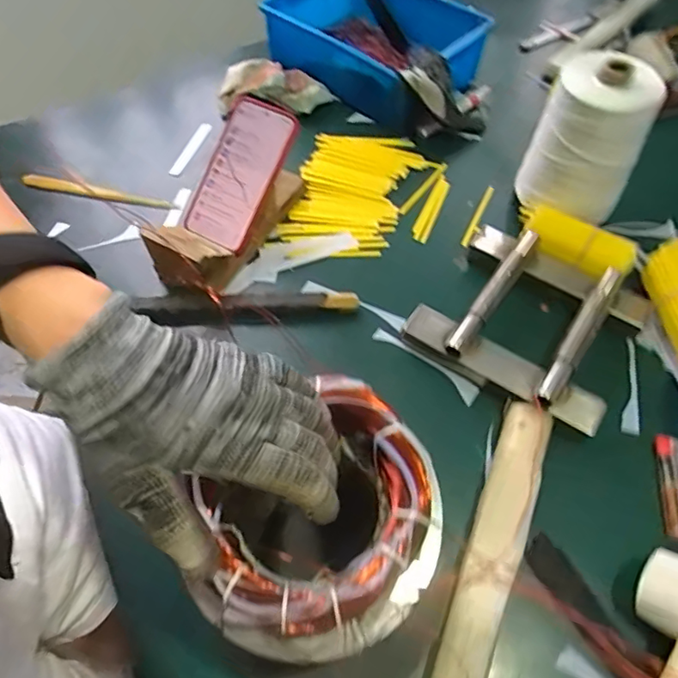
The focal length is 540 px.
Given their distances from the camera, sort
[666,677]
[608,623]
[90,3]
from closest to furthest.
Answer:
[666,677] → [608,623] → [90,3]

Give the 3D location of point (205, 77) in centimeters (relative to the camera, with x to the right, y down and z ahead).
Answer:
(-34.6, -68.0, 140.4)

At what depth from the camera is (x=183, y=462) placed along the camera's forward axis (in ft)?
0.791

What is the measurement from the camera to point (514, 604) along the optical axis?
1.396 feet

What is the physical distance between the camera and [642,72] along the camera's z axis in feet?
1.767

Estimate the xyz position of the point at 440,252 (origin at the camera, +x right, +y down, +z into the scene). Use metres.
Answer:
(0.119, -0.102, 0.632)

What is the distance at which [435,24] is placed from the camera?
2.568 ft

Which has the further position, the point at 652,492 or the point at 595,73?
the point at 595,73

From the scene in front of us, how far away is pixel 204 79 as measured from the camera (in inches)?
55.06

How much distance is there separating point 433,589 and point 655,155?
1.872 feet

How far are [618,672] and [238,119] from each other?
2.008 feet

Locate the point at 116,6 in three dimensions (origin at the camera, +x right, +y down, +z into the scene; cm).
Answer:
(-63.0, -94.3, 152.6)

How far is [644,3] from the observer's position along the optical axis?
2.912 feet

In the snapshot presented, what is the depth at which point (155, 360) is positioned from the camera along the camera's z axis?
0.250 m

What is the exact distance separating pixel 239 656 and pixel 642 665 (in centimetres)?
29.7

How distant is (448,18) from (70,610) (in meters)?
0.837

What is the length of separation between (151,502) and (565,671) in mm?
342

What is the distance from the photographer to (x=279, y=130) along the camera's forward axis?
580 mm

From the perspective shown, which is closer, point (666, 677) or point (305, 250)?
point (666, 677)

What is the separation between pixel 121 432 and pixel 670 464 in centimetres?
45.8

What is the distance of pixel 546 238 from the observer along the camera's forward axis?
0.605 meters

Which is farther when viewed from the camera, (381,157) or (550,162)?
(381,157)

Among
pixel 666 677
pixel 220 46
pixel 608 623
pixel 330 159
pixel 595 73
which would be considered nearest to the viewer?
pixel 666 677
